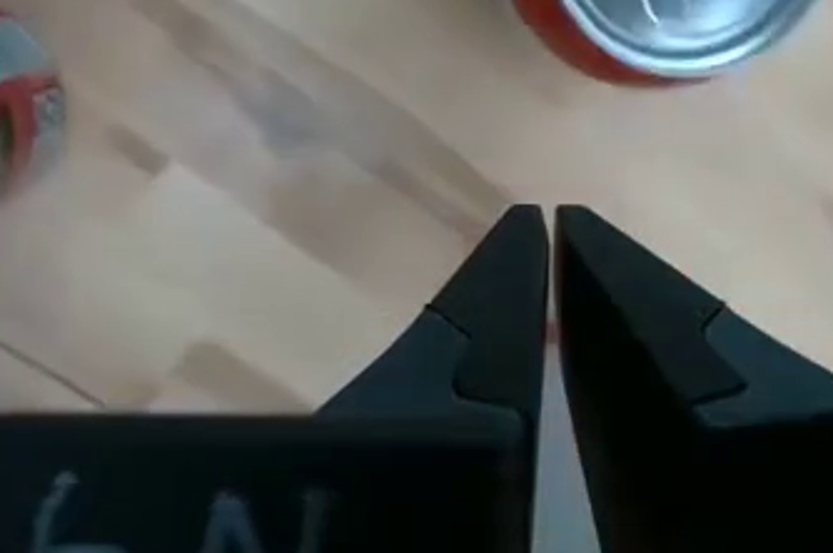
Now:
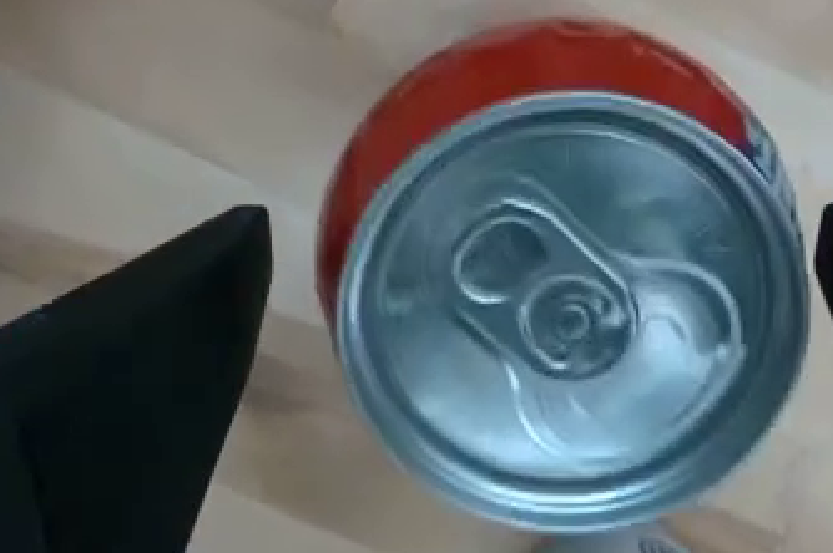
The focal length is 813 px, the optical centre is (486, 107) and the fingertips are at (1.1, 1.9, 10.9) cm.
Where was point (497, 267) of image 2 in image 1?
out of view
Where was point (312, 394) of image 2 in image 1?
[324, 130]
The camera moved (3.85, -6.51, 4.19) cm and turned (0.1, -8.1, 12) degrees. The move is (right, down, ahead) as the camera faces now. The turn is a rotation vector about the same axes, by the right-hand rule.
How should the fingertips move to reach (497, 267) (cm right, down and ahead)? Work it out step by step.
Match in image 1: out of view, so can't triangulate
Depth ≈ 9.3 cm
Right of the camera = (x − centre x) × depth ÷ focal length = (497 − 486) × 9.3 ÷ 813 = 0.1 cm
Down from the camera = (y − centre y) × depth ÷ focal length = (267 − 107) × 9.3 ÷ 813 = 1.8 cm
Offset = (right, down, depth) − fingertips = (0.1, 1.8, 9.3) − (1.1, 1.9, 10.9) = (-1.0, -0.1, -1.6) cm
Between the fingers? yes
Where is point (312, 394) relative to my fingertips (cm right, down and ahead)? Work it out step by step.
Match in image 1: (324, 130)
Lens distortion: small
Without the rotation = (324, 130) rotated by (-0.1, 8.1, -12) degrees = (448, 152)
Shift in y = 152 − 394 = -242 px
Pixels from centre = 152 − 107 = 45 px
Depth = (focal length × move down − pixels from centre × move ahead) ÷ shift = (813 × (-6.51) − 45 × 4.19) ÷ (-242) = (-5292.63 − 188.55) ÷ (-242) = -5481.18 ÷ (-242) = 22.6 cm
Right of the camera = (x − centre x) × depth ÷ focal length = (312 − 486) × 22.6 ÷ 813 = -4.8 cm
Down from the camera = (y − centre y) × depth ÷ focal length = (394 − 107) × 22.6 ÷ 813 = 8.0 cm
Offset = (right, down, depth) − fingertips = (-4.8, 8.0, 22.6) − (1.1, 1.9, 10.9) = (-5.9, 6.1, 11.7) cm
Between the fingers? no
